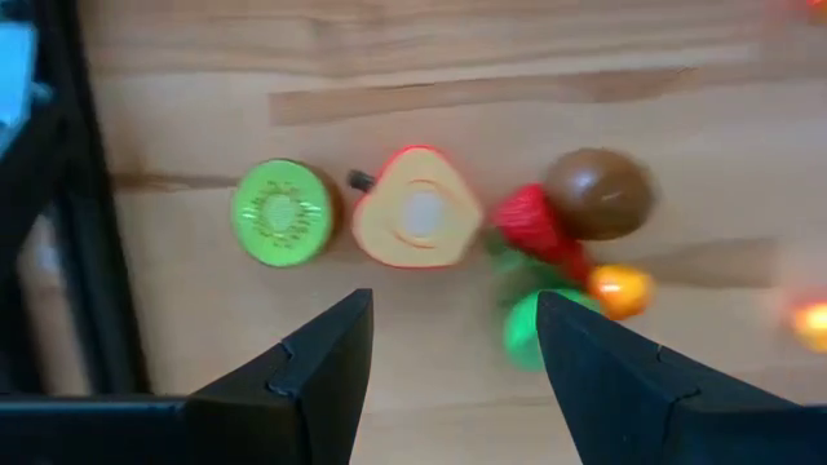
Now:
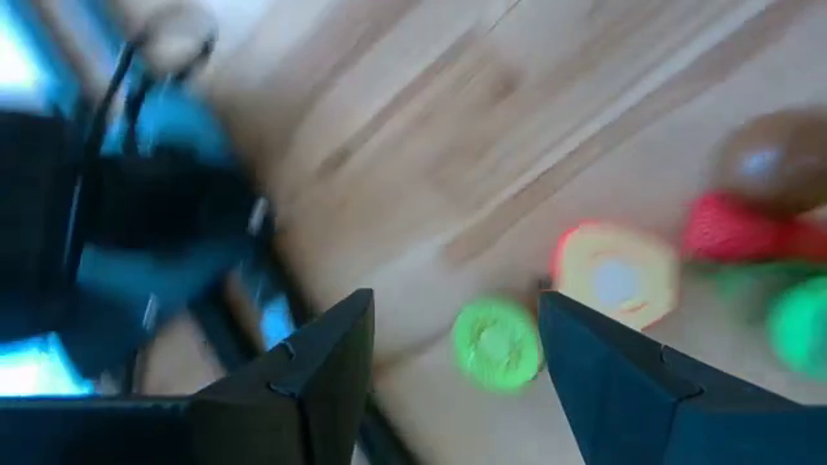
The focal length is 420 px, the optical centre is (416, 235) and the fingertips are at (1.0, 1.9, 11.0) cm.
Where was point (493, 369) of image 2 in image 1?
[266, 236]
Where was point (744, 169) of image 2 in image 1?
[570, 182]
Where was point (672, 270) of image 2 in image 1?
[473, 229]
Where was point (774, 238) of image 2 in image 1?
[556, 246]
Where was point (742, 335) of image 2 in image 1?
[488, 310]
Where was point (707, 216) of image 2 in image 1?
[523, 202]
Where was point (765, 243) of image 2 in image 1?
[548, 245]
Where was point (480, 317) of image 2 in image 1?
[276, 180]
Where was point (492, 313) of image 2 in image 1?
[292, 182]
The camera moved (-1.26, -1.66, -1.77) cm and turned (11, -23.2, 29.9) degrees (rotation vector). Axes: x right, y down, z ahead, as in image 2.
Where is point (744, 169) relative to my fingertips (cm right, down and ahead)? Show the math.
Same point in image 1: (570, 182)
Lens distortion: small
Corrected for the turn = (570, 182) rotated by (-11, 23.2, -29.9) degrees = (752, 121)
Parallax in y = 121 − 169 = -48 px
Pixels from centre = 121 − 235 = -114 px
Depth = (focal length × move down − pixels from centre × move ahead) ÷ parallax = (420 × (-1.66) − (-114) × (-1.77)) ÷ (-48) = (-697.2 − 201.78) ÷ (-48) = -898.98 ÷ (-48) = 18.7 cm
Right of the camera ≈ 14.9 cm
Down from the camera ≈ -3.0 cm
From the fingertips = (right, down, depth) − fingertips = (14.9, -3.0, 18.7) − (1.0, 1.9, 11.0) = (13.9, -4.9, 7.7) cm
Between the fingers? no
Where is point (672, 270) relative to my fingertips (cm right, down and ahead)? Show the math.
Same point in image 1: (473, 229)
Lens distortion: small
Corrected for the turn = (473, 229) rotated by (-11, 23.2, -29.9) degrees = (670, 232)
Parallax in y = 232 − 270 = -38 px
Pixels from centre = 232 − 235 = -3 px
Depth = (focal length × move down − pixels from centre × move ahead) ÷ parallax = (420 × (-1.66) − (-3) × (-1.77)) ÷ (-38) = (-697.2 − 5.31) ÷ (-38) = -702.51 ÷ (-38) = 18.5 cm
Right of the camera = (x − centre x) × depth ÷ focal length = (672 − 416) × 18.5 ÷ 420 = 11.3 cm
Down from the camera = (y − centre y) × depth ÷ focal length = (270 − 235) × 18.5 ÷ 420 = 1.5 cm
From the fingertips = (right, down, depth) − fingertips = (11.3, 1.5, 18.5) − (1.0, 1.9, 11.0) = (10.3, -0.4, 7.5) cm
Between the fingers? no
